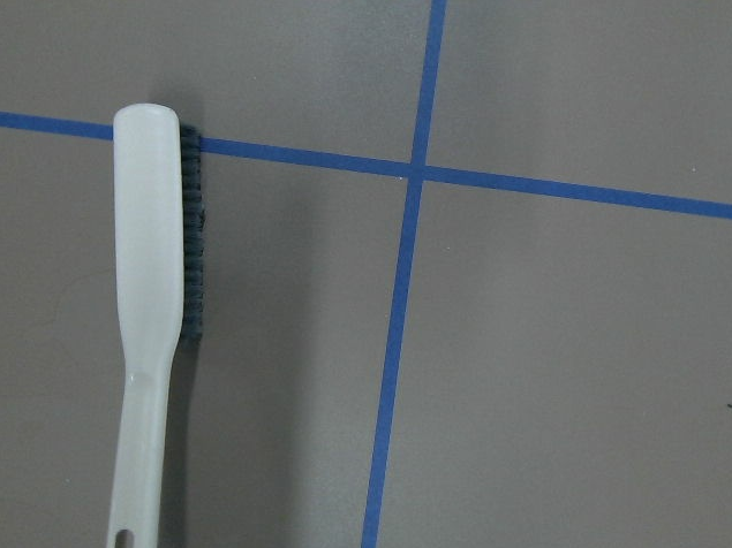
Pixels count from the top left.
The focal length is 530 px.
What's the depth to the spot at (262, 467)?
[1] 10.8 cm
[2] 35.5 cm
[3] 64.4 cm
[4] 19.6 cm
2
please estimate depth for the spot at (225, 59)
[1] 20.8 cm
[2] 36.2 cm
2
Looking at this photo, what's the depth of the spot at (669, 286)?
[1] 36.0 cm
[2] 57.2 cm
1
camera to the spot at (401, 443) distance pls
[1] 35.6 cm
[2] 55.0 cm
1
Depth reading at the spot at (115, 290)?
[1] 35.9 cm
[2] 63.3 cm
1
